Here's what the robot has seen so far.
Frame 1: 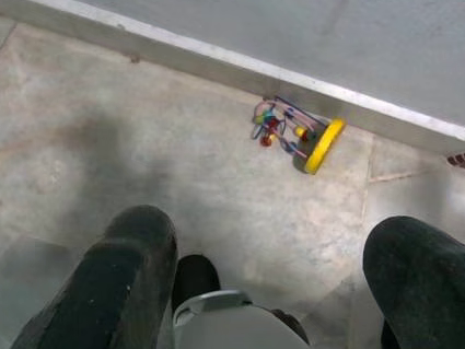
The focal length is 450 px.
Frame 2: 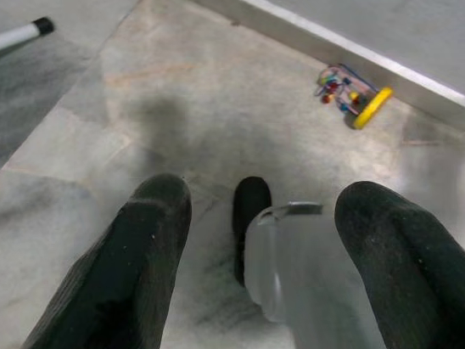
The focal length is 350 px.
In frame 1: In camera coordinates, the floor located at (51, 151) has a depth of 0.630 m.
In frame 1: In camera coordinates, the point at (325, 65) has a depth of 0.539 m.
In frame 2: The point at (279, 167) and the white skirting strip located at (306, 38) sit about 0.228 m from each other.
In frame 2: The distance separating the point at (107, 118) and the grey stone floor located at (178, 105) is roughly 0.134 m.
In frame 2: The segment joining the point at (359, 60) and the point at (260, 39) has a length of 0.187 m.
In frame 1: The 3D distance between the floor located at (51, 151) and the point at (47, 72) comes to 0.113 m.
